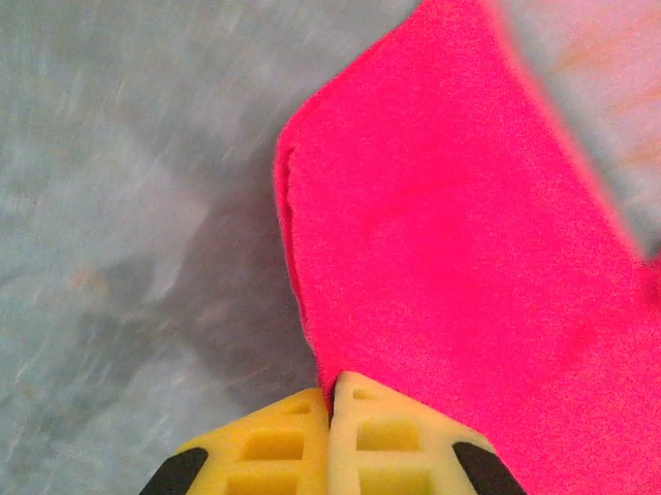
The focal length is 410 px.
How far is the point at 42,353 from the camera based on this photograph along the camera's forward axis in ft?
0.717

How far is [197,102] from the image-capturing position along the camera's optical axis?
10.36 inches

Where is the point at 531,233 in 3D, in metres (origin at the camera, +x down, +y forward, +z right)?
(-0.014, 0.366, 0.187)

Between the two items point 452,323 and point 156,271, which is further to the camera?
point 452,323

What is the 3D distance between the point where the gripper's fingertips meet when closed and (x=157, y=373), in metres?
0.186

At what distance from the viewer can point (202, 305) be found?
25.7 centimetres

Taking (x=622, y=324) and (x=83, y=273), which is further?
(x=622, y=324)

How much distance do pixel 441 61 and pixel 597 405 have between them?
1.113 ft

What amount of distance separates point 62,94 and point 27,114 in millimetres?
22

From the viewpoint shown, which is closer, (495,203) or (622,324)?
(495,203)

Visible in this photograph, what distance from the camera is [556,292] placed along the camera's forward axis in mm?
369

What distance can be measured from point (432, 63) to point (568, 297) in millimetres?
245

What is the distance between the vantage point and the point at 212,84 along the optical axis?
268mm

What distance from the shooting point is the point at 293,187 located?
0.938ft

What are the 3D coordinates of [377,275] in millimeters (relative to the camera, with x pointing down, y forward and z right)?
(21, 307, 39)

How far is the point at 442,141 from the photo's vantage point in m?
0.340

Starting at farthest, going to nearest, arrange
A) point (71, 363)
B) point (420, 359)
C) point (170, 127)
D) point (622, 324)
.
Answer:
point (622, 324) → point (420, 359) → point (170, 127) → point (71, 363)

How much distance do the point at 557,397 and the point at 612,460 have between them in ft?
0.253

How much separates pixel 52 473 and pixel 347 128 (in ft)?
0.932

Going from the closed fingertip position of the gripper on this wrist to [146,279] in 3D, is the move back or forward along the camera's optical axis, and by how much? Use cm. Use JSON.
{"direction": "forward", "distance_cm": 15.0}

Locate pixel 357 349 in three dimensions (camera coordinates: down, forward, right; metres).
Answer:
(0.072, 0.292, 0.023)

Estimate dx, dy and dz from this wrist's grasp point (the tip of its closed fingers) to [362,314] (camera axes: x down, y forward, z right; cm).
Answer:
(1.4, 20.6, 2.6)

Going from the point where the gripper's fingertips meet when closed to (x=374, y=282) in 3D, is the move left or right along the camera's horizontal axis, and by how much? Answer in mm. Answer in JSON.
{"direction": "right", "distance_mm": 36}

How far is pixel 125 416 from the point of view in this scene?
23.4 centimetres

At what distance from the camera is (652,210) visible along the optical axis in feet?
1.605

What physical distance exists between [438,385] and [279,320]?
5.44 inches

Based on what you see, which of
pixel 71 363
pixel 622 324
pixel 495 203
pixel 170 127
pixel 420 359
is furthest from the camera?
pixel 622 324
